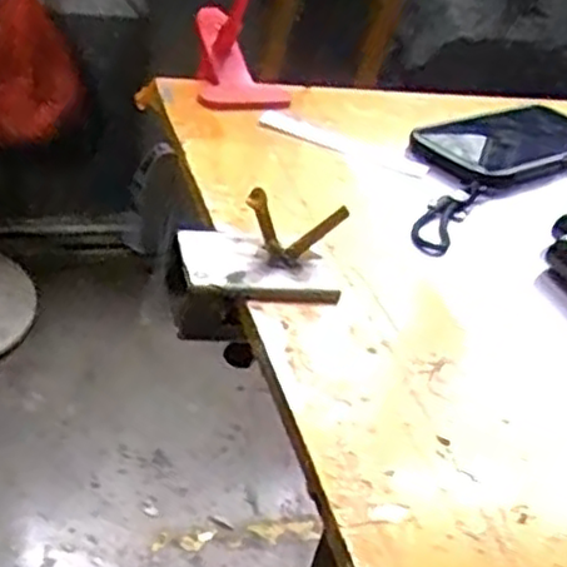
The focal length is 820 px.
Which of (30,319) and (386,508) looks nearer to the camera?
(386,508)

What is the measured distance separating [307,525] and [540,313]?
2.610 ft

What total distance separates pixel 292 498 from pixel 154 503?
8.29 inches

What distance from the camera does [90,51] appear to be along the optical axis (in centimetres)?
156.7

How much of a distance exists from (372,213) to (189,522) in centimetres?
77.8

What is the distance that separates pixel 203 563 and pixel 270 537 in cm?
10.7

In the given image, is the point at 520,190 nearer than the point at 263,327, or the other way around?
the point at 263,327

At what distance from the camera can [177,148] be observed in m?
0.554

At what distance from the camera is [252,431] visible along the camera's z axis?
1316 millimetres

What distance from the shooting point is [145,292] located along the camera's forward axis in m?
1.559

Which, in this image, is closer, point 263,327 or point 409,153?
point 263,327

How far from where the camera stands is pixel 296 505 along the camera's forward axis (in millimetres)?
1231

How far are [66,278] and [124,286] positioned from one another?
123mm

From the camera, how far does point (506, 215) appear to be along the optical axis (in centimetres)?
55.8

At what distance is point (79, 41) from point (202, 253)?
4.111 feet

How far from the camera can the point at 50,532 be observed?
110.1 centimetres

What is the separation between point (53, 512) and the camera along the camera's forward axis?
112.4 cm

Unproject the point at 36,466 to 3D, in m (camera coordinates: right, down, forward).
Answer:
(-0.370, 0.274, 1.187)

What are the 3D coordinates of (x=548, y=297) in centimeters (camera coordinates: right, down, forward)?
(15.2, 0.9, 49.3)

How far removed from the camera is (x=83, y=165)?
164.6cm

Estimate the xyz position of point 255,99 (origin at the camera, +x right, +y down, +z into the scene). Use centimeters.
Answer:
(-2.2, -13.8, 63.3)

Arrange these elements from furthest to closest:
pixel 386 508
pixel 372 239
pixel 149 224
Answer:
pixel 149 224 → pixel 372 239 → pixel 386 508

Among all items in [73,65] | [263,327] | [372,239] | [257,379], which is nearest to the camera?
[263,327]
